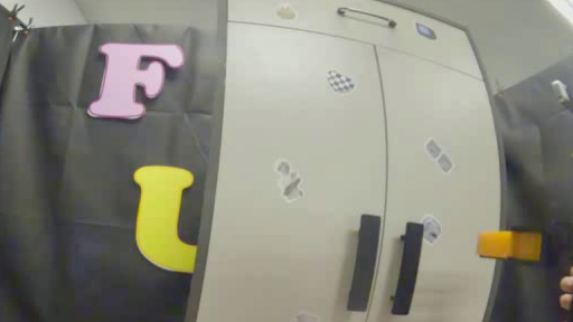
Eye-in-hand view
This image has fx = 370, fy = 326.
The spot at x=161, y=142 and the pale grey shoe cabinet at x=308, y=192: which is further from the camera? Tell me briefly.
Answer:
Probably the spot at x=161, y=142.
Roughly how far is the spot at x=280, y=185 from the pale grey shoe cabinet at x=308, y=192 in the actual scene? Tell me briefly.
Answer:
45 millimeters
Okay, the spot at x=189, y=57 versus the spot at x=434, y=230: which one's closer to the camera? Answer in a sentence.
Answer:
The spot at x=434, y=230 is the nearer one.
i need the depth for the spot at x=250, y=215
Tell me briefly.
Answer:
Estimated at 516 millimeters.
What's the camera depth reading for the spot at x=242, y=285? Answer in a sentence.
Answer:
That's 489 millimeters.
